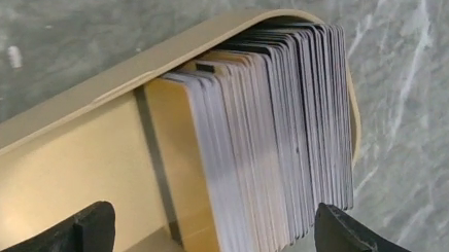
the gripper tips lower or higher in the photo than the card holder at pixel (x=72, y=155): lower
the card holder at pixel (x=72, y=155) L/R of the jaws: left
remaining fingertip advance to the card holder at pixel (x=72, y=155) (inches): 2
